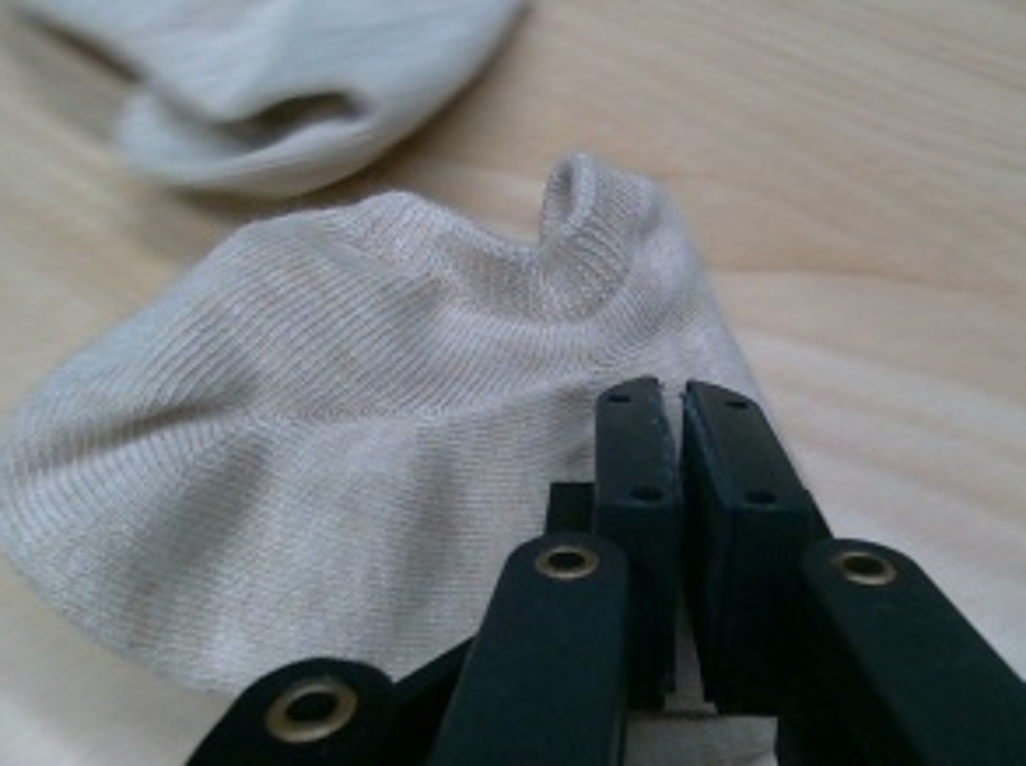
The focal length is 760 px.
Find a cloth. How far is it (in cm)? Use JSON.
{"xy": [271, 473], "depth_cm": 9.4}
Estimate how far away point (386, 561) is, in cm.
9.0
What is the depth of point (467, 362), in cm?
10.7
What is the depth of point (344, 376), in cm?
10.3
